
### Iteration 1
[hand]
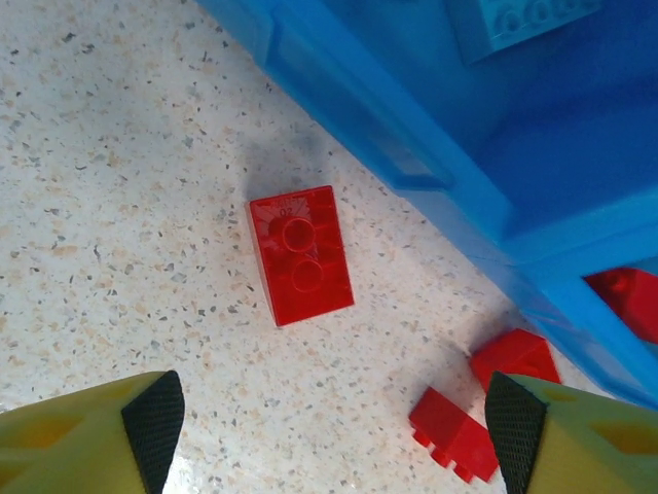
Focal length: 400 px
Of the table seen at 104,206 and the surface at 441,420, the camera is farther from the surface at 441,420.
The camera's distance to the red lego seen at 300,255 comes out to 15.1 cm.
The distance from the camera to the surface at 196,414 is 16.6 cm.

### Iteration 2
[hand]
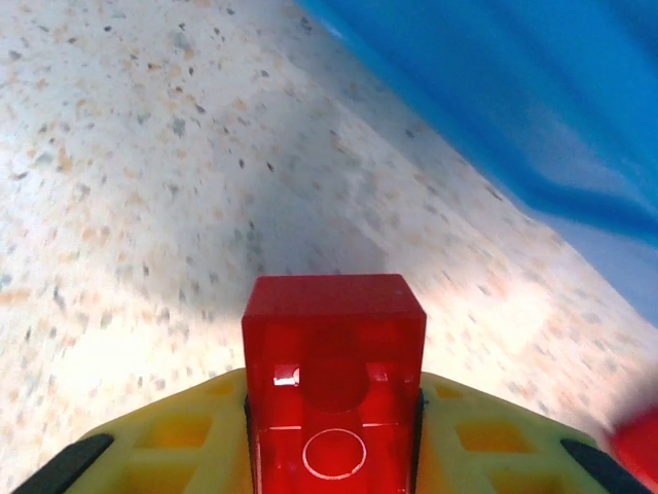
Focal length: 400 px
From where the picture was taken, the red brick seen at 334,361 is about 7.3 cm away.
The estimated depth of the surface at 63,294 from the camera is 10.2 cm.
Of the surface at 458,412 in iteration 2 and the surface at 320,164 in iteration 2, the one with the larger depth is the surface at 320,164 in iteration 2.
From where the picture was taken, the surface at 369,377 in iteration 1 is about 18.9 cm away.
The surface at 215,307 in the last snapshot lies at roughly 10.8 cm from the camera.
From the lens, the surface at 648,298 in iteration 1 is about 19.1 cm away.
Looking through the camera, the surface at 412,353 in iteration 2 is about 7.5 cm away.
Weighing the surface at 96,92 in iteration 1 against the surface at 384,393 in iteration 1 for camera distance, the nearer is the surface at 96,92 in iteration 1.
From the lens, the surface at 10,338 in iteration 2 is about 10.3 cm away.
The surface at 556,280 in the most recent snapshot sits 12.0 cm from the camera.
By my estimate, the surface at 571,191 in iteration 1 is 12.5 cm from the camera.
